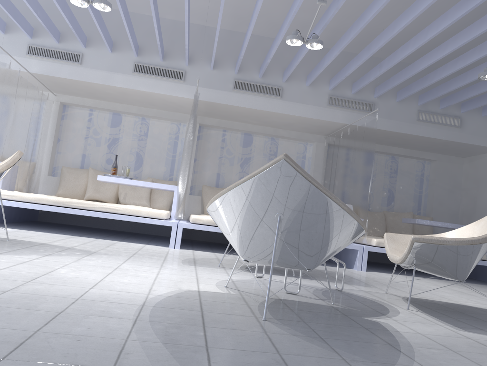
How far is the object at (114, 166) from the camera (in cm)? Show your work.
Opposite edges: (116, 154), (113, 175)
Real size ~ 27.7 cm
Apparent size = sqrt((116 - 113)**2 + (175 - 154)**2) = 21 px
Focal length ~ 420 px
Depth = focal length * real size / apparent size = 420 * 27.7 / 21 = 554.0 cm
